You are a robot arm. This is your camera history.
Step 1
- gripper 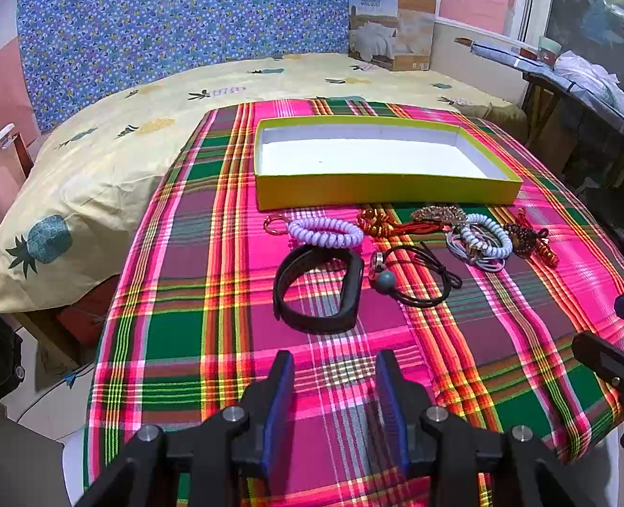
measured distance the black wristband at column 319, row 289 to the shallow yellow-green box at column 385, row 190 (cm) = 11.3
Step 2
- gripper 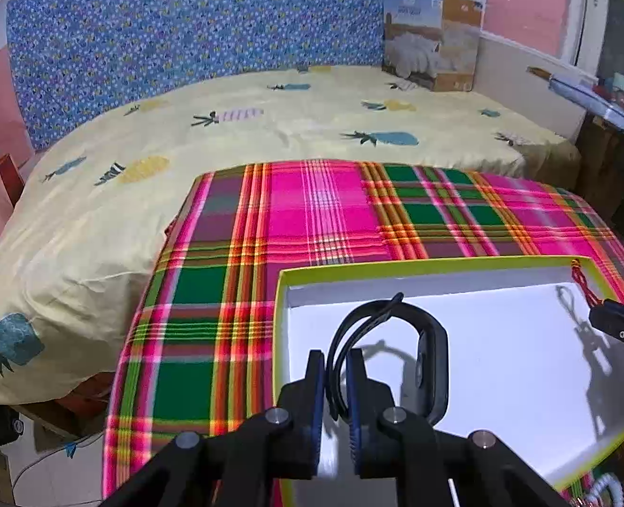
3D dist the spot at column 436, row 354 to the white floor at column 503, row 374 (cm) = 7.7
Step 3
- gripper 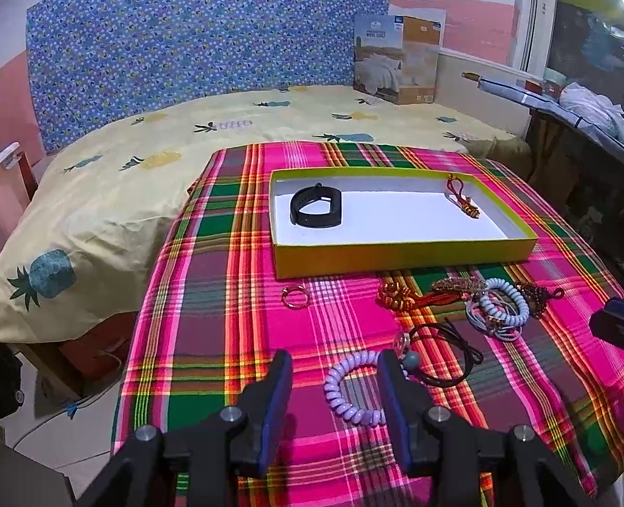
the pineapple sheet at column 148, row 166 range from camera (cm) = 62.4
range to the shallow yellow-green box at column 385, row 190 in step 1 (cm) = 24.5
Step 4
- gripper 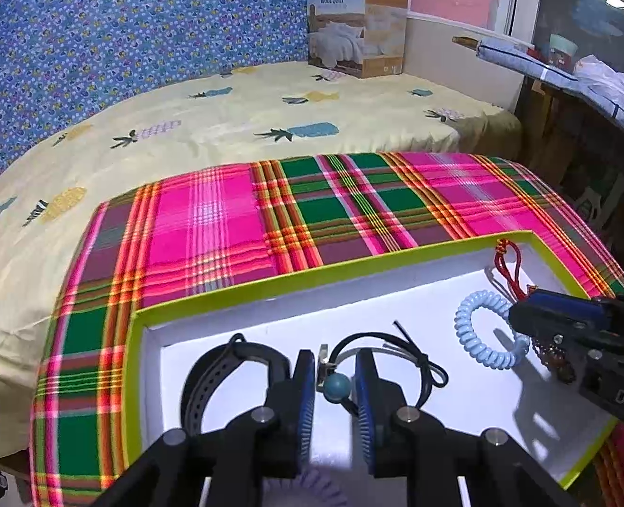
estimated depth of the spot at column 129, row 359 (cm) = 11.0
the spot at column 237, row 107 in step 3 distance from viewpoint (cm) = 110.3
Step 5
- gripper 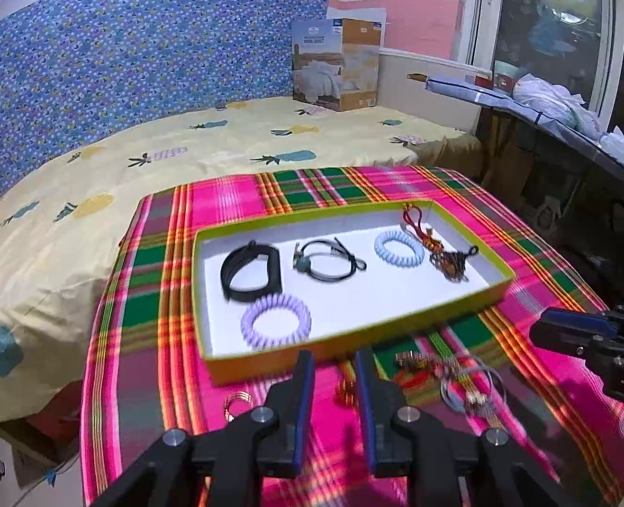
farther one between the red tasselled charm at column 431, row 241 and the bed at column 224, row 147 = bed
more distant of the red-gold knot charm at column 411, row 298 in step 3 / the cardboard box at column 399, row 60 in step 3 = cardboard box
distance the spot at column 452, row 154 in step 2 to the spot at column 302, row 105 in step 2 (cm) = 45.1
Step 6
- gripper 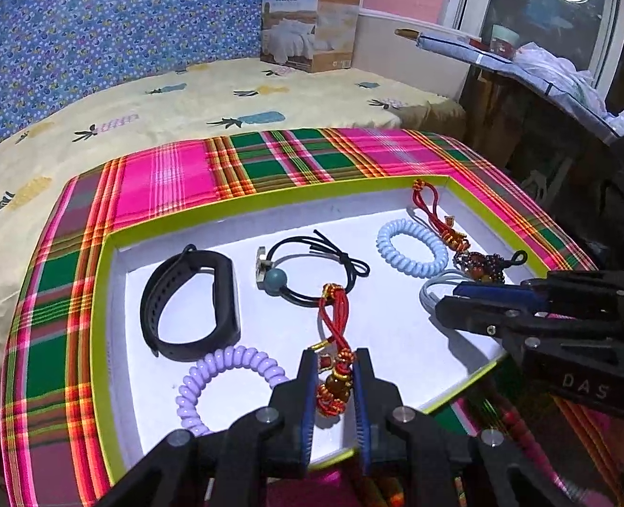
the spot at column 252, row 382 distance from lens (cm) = 12.4
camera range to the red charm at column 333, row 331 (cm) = 14.2
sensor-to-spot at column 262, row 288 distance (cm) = 16.5
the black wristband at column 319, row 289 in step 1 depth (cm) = 18.8
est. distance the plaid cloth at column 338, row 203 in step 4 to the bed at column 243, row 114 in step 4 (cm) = 57.2
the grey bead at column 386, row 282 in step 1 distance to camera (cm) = 18.3
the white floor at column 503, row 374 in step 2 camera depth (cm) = 14.2
